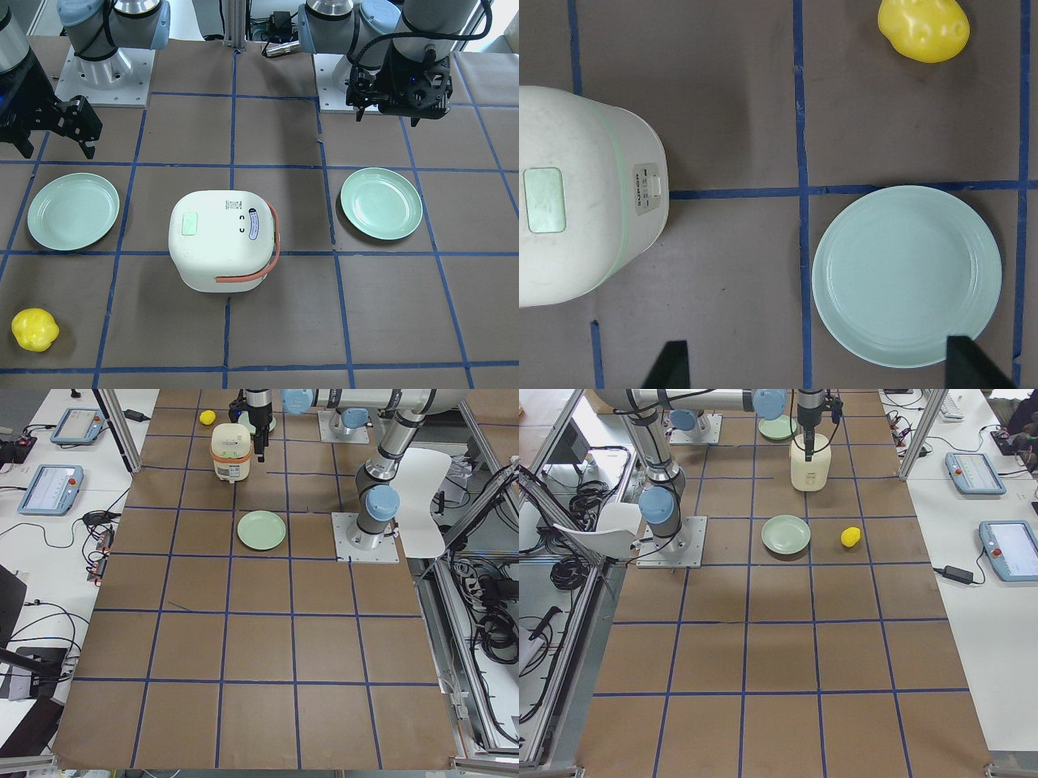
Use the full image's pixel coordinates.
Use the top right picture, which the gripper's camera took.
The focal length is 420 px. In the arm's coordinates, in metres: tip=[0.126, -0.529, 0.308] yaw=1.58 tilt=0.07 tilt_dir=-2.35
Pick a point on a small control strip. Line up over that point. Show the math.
Small control strip: pixel (648, 190)
Where the gripper would land: (808, 232)
Gap right in the picture ≈ -0.141 m
Gap up in the picture ≈ 0.054 m
Picture right, in the arm's axes = (cos(yaw), sin(yaw)) = (cos(1.58), sin(1.58)) = (-0.009, 1.000)
Picture up, in the arm's axes = (-sin(yaw), cos(yaw)) = (-1.000, -0.009)
Move = gap right · picture right + gap up · picture up = -0.141 · (-0.009, 1.000) + 0.054 · (-1.000, -0.009) = (-0.053, -0.141) m
New position = tip + move = (0.126, -0.529) + (-0.053, -0.141) = (0.073, -0.670) m
Length of the move = √((-0.053)² + (-0.141)²) = 0.151 m
Lined up to begin with (within 0.02 m)? 0.151 ≥ 0.02, so no
